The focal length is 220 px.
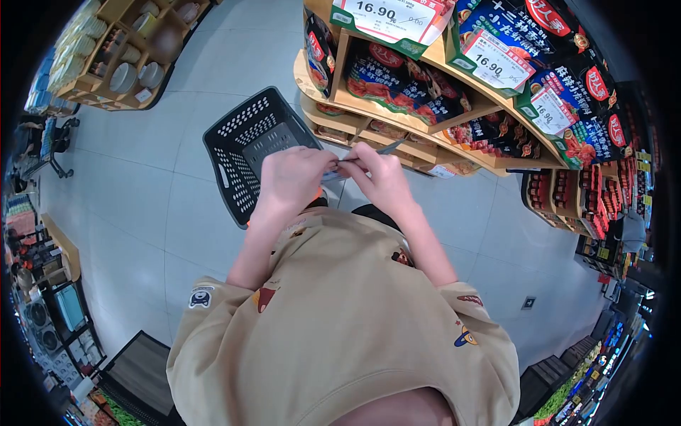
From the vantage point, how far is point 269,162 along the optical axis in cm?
23.9

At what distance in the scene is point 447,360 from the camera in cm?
16.6

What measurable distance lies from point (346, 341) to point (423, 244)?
199mm

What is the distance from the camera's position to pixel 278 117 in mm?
1107

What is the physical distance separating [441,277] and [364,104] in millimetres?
569

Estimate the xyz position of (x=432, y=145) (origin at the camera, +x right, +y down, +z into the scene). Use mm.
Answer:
(470, -372, 954)

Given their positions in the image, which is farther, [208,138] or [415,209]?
[208,138]

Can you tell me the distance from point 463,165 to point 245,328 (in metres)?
1.133

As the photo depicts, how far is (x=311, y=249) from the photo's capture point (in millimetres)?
396

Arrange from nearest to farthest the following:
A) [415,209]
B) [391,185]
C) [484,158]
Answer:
[391,185], [415,209], [484,158]

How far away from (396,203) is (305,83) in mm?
579

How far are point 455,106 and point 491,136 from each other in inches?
8.36

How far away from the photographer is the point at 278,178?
23.3cm

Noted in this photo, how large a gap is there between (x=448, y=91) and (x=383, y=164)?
398mm

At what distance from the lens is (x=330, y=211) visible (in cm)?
44.9

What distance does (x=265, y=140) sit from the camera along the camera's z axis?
119.2 centimetres

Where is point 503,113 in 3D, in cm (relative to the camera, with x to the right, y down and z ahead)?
(46.1, -30.0, 41.6)

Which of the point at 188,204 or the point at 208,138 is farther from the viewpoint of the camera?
the point at 188,204

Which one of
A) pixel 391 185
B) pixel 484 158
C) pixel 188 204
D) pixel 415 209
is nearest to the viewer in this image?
pixel 391 185

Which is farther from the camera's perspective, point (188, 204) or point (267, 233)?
point (188, 204)

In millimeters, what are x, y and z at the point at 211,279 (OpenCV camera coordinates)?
(-200, 92, 297)

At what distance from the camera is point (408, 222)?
29.8 cm

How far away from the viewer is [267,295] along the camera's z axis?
26.3 centimetres
